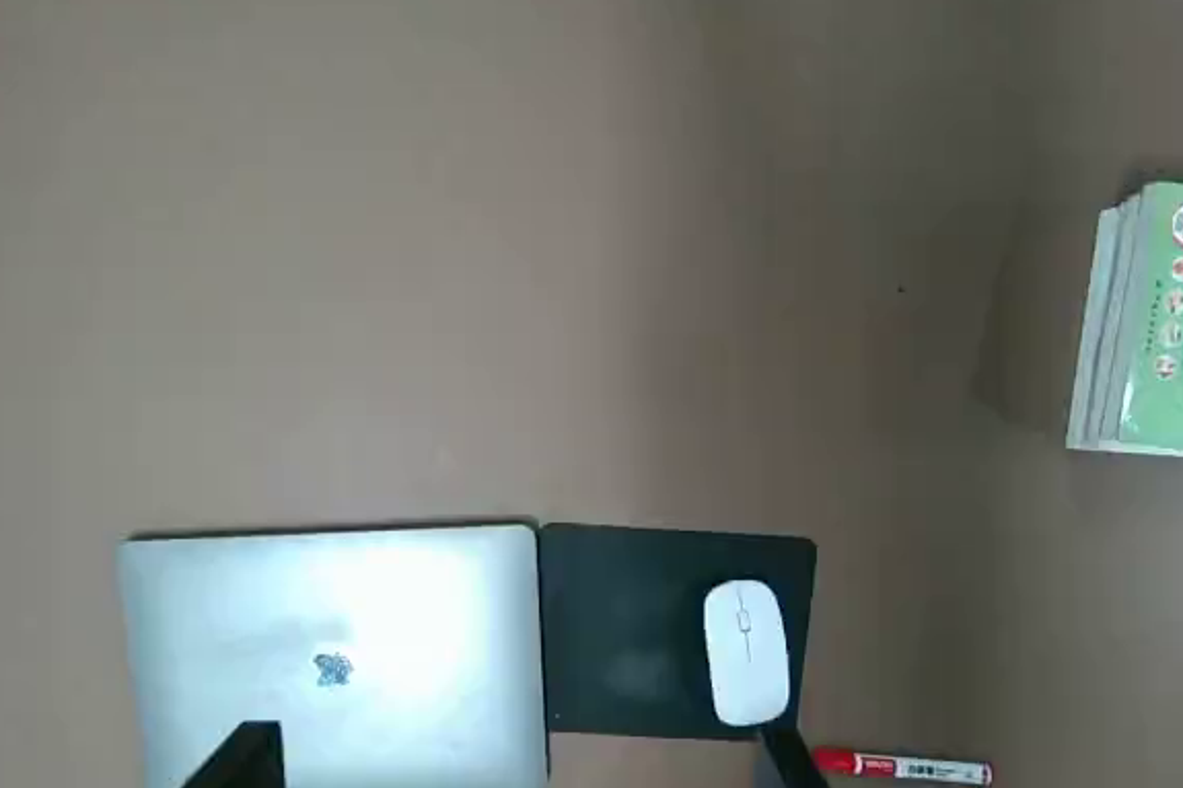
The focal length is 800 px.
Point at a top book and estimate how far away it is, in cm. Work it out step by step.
Location: (1159, 321)
Endpoints: (1143, 453), (1163, 180)
Size in the image = sqrt((1163 - 1143)^2 + (453 - 180)^2) = 274 px
Real size: about 18.1 cm
Distance from the camera = focal length * real size / size in the image = 800 * 18.1 / 274 = 52.8 cm
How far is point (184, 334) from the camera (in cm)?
56.3
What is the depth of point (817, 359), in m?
0.576
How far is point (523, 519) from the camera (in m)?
0.588
